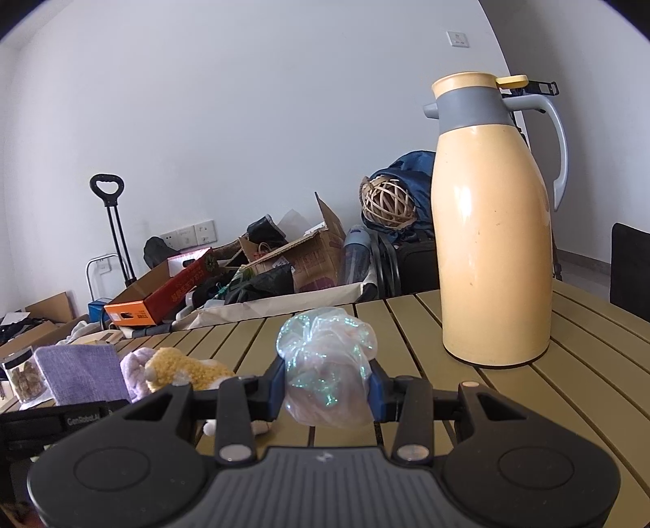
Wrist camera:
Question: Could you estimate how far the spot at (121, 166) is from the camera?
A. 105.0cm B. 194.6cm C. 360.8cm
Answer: A

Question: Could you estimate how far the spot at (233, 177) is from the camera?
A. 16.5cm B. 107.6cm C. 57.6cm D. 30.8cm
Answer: B

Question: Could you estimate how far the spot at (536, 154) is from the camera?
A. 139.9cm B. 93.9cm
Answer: A

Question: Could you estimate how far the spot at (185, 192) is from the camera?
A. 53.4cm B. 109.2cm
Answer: B

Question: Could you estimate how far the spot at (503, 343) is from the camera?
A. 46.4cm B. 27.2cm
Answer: B

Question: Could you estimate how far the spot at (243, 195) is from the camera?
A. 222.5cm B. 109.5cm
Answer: B

